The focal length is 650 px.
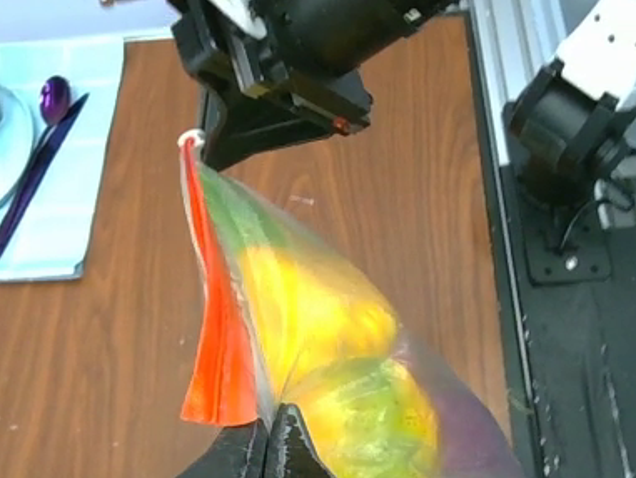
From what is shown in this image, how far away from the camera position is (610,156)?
19.70 inches

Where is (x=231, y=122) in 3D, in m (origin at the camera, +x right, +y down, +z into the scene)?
(-0.041, -0.054, 0.314)

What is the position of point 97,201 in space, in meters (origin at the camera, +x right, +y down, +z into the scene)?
(-0.226, -0.038, 0.669)

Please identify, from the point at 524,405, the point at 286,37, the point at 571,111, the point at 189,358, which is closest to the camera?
the point at 286,37

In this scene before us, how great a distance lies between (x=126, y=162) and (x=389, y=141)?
27.5 cm

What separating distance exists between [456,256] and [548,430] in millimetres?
174

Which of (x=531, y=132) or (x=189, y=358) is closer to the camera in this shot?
(x=531, y=132)

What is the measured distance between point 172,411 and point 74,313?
5.63 inches

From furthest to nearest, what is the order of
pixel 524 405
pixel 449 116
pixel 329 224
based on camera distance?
pixel 449 116, pixel 329 224, pixel 524 405

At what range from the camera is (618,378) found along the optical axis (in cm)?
53.1

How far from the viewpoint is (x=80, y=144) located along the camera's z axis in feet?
2.31

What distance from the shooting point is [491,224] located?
61.7 cm

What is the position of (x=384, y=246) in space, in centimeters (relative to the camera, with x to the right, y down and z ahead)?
(6.2, 0.8, 61.5)

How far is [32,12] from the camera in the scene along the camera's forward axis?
31.71 inches

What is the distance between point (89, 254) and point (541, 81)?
1.435ft

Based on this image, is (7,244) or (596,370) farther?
(7,244)

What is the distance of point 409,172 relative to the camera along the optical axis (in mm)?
652

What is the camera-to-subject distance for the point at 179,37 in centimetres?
25.6

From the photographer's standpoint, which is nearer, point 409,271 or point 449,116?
point 409,271

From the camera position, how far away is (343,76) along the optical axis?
28.2 centimetres

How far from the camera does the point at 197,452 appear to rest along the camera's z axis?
1.758ft

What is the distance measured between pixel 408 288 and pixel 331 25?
0.36 m

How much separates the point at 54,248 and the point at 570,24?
23.06 inches
